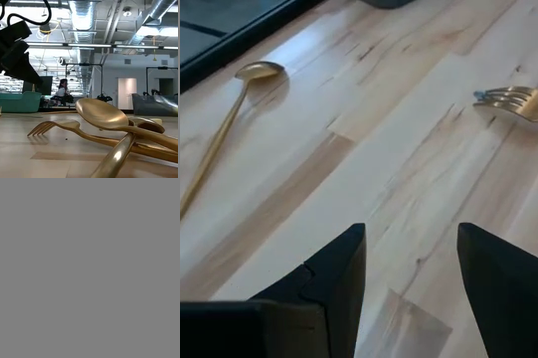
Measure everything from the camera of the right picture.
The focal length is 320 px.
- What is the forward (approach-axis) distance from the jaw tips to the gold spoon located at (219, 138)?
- 189mm
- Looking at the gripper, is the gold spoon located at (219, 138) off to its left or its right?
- Left
